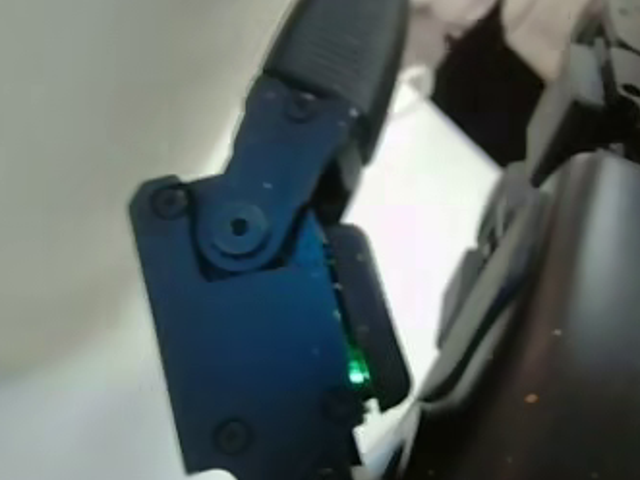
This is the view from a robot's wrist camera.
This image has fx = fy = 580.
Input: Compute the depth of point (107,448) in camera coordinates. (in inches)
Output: Depth: 6.5 inches.
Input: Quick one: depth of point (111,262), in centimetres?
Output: Estimated at 15.2 centimetres.
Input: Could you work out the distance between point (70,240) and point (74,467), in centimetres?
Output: I'd say 6.2 centimetres.
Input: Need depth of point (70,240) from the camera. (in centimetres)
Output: It's roughly 14.3 centimetres from the lens.
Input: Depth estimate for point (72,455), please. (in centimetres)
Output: It's about 16.0 centimetres away.
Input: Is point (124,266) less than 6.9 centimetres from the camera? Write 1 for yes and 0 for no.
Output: 0
